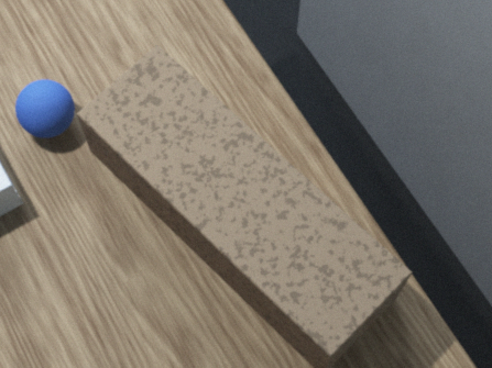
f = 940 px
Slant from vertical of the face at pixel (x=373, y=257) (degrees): 90
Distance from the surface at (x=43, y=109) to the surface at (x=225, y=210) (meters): 0.147
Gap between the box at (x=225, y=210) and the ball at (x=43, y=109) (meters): 0.018
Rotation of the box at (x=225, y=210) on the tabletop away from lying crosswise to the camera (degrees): 45
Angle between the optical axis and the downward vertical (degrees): 21
